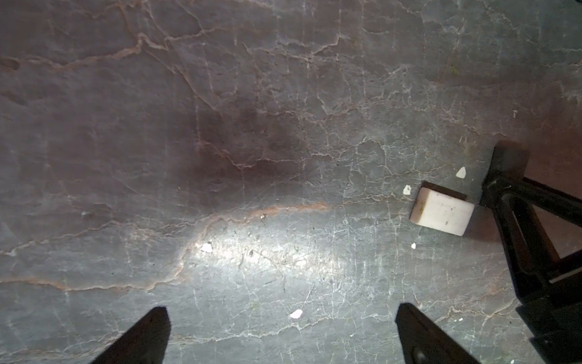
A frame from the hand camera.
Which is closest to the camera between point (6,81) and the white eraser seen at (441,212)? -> That would be point (6,81).
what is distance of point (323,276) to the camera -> 16.8 cm from the camera.
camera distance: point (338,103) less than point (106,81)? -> No.
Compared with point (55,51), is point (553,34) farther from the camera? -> Yes.
